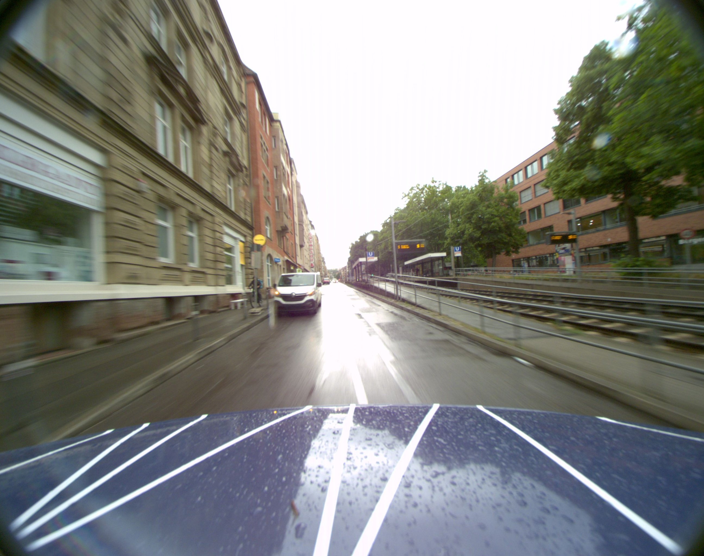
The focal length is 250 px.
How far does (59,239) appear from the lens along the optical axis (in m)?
6.02

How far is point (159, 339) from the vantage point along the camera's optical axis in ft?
22.7

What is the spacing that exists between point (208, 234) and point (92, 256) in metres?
5.35

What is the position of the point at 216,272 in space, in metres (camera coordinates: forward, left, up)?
(11.23, 6.22, 0.37)

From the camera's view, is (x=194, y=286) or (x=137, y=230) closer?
(x=137, y=230)

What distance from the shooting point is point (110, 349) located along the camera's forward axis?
5732mm

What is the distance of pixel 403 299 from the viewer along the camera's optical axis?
13611 millimetres

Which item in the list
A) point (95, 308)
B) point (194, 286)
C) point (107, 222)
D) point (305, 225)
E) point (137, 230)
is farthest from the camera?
point (305, 225)

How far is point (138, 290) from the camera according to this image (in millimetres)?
6697

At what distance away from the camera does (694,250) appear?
22131mm

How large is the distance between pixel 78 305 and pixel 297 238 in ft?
118

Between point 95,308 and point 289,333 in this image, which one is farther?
point 289,333

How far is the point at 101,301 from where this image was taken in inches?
222

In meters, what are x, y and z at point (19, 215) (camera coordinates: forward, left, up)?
(5.96, 8.05, 1.56)

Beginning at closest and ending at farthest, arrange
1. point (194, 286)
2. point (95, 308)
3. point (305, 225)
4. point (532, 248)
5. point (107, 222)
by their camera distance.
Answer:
point (95, 308), point (107, 222), point (194, 286), point (532, 248), point (305, 225)

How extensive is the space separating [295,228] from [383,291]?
24489 millimetres

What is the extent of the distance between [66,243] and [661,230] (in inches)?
1511

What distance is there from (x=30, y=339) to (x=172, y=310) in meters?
3.97

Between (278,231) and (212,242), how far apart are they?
51.7ft

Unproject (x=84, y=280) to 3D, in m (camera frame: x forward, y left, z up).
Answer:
(5.74, 6.24, 0.01)

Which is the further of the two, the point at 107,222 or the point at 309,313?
the point at 309,313

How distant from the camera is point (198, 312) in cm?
1023

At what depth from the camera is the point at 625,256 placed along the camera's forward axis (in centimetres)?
1614
